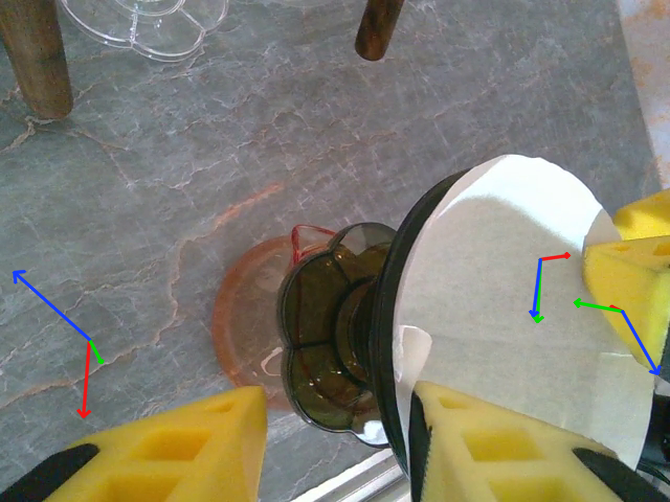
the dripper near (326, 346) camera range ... 7 inches
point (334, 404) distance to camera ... 6 inches
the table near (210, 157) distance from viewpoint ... 10 inches
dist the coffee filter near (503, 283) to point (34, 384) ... 8 inches
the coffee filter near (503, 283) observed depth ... 6 inches
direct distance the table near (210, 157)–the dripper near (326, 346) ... 6 inches
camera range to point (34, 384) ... 8 inches
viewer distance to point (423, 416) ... 3 inches
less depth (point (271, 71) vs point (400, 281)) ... point (400, 281)
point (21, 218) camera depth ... 8 inches
